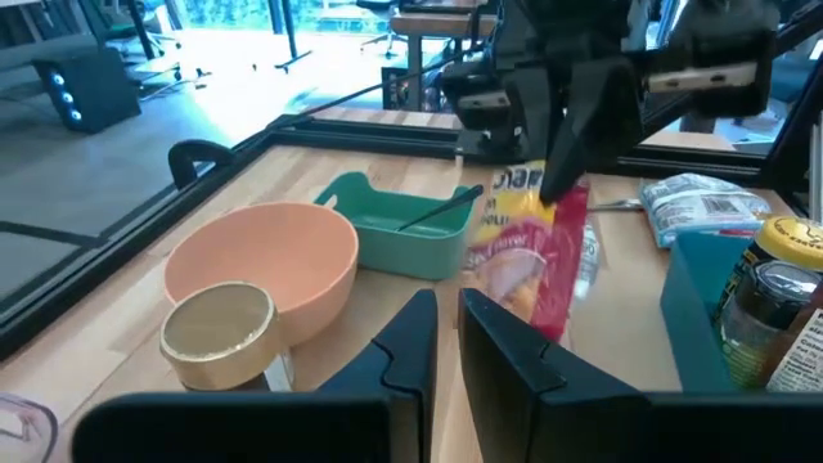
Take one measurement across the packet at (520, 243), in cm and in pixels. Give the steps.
Actual span ≈ 5.7 cm
Edge pixels: (476, 233), (579, 258)
Span in the image = √((579 − 476)² + (258 − 233)²) = 106 px
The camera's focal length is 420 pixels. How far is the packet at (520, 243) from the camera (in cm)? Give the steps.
Distance from the camera = focal length × actual span ÷ span in the image = 420 × 5.7 ÷ 106 = 22.6 cm
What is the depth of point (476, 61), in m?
0.28
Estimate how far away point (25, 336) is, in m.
0.35
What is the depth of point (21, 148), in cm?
278.8
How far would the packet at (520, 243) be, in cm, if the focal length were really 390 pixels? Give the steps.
Distance from the camera = focal length × actual span ÷ span in the image = 390 × 5.7 ÷ 106 = 21.0 cm
